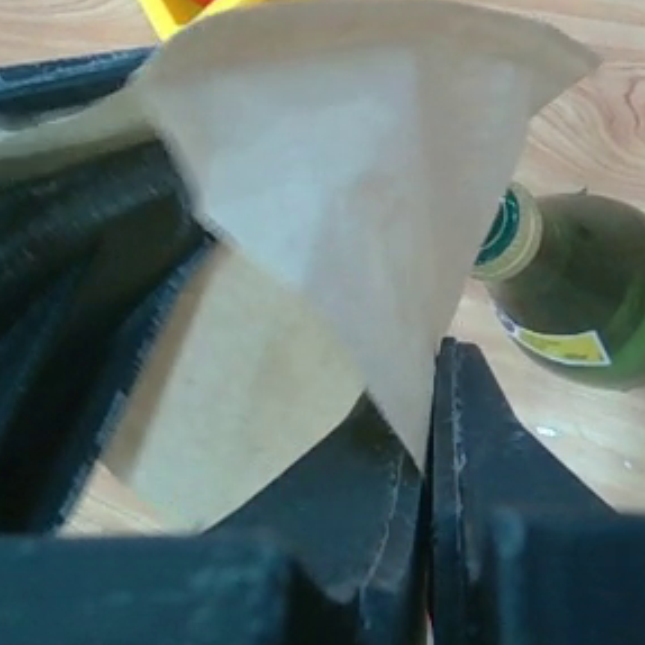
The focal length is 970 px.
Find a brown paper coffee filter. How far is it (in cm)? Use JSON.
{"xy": [340, 108], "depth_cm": 13.2}
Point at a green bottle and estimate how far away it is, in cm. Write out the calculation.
Pixel: (592, 282)
Edges: (556, 372), (630, 205)
Size in the image = sqrt((630 - 556)^2 + (372 - 205)^2) = 183 px
Actual size ≈ 6.1 cm
Depth = focal length * actual size / size in the image = 970 * 6.1 / 183 = 32.3 cm
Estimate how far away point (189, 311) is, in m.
0.159
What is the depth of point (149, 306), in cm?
15.8
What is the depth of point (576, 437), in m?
0.418
